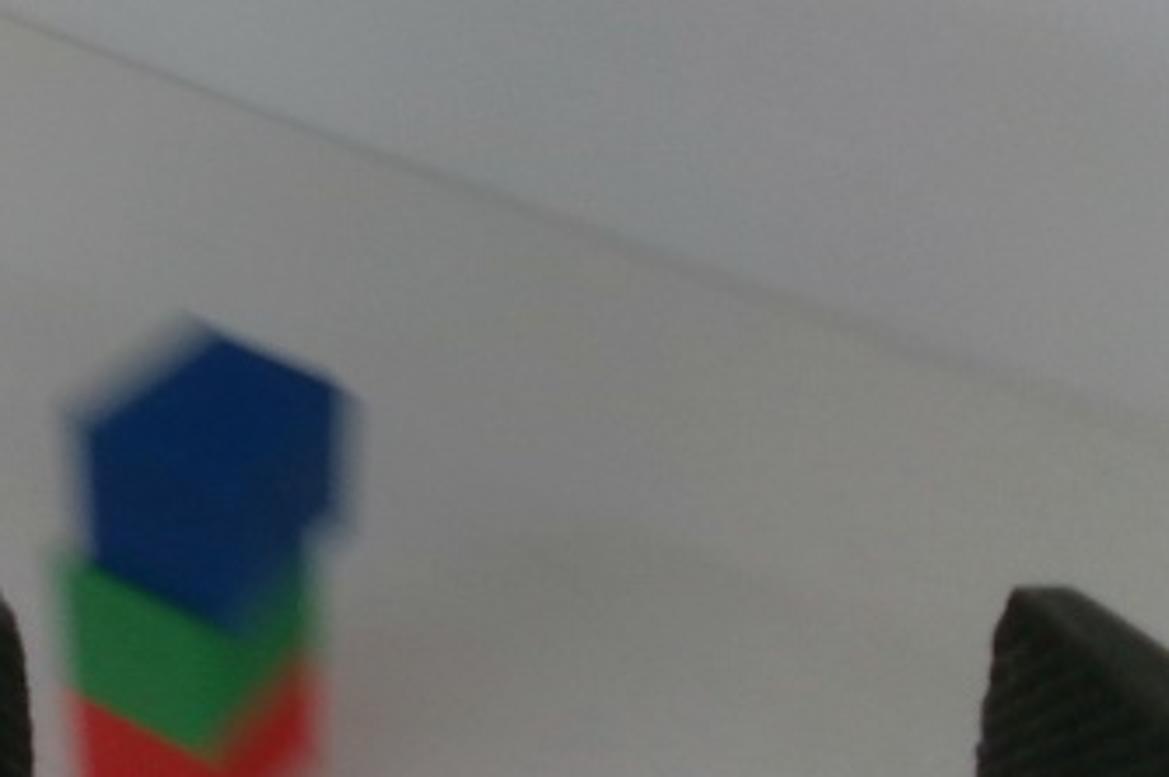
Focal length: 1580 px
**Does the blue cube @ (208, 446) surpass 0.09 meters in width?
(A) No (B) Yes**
A

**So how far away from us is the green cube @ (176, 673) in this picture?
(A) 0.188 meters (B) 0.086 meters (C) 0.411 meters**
C

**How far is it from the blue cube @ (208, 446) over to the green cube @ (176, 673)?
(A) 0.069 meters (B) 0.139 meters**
A

